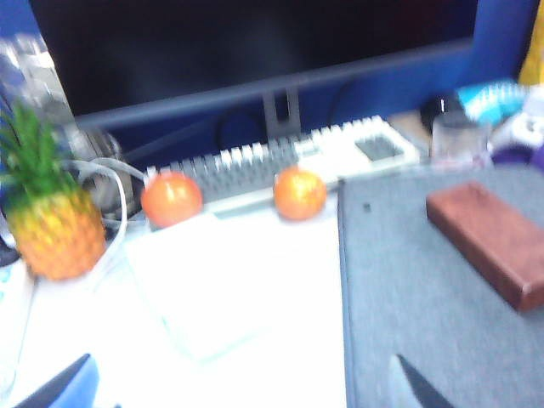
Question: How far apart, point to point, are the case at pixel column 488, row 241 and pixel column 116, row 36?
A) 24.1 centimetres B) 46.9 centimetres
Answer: B)

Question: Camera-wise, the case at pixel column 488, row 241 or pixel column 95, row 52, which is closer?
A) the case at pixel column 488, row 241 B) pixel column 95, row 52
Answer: A)

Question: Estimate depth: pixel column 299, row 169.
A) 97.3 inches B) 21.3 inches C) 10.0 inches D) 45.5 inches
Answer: B)

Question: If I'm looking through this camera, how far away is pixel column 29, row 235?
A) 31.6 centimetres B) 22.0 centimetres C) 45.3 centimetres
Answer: C)

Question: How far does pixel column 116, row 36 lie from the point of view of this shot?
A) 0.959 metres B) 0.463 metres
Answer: B)

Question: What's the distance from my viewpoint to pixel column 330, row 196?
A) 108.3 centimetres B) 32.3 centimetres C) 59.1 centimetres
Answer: C)

